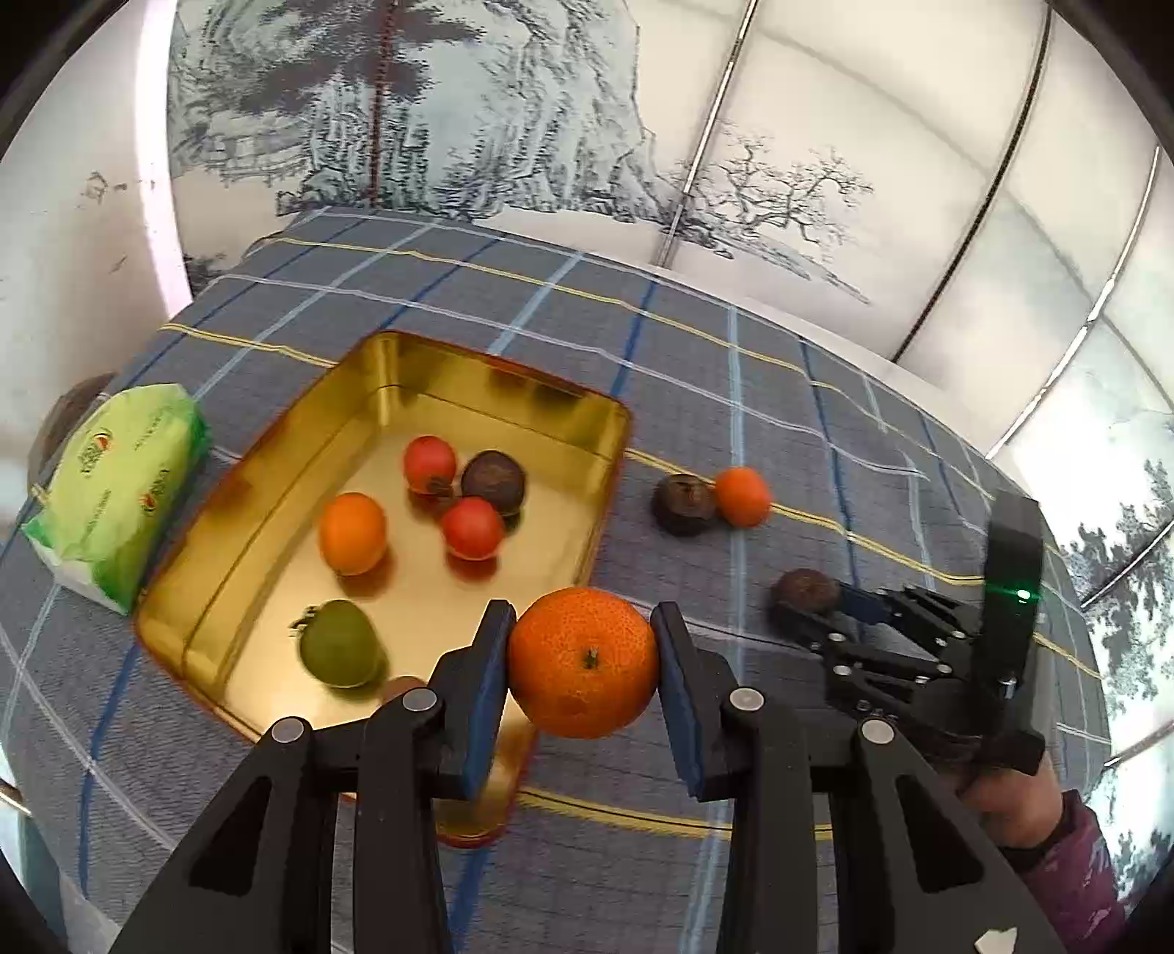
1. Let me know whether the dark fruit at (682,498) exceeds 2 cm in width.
Yes
